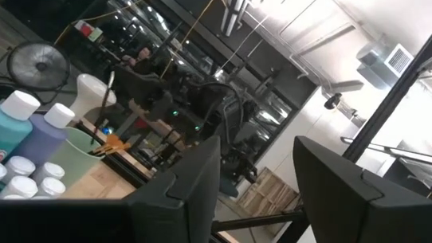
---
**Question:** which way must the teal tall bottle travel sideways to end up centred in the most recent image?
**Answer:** Right.

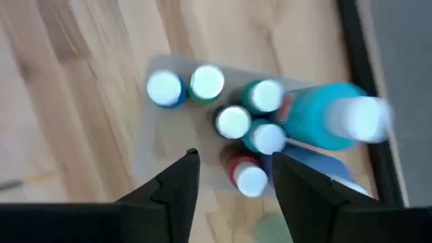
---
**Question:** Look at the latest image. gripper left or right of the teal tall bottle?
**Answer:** Left.

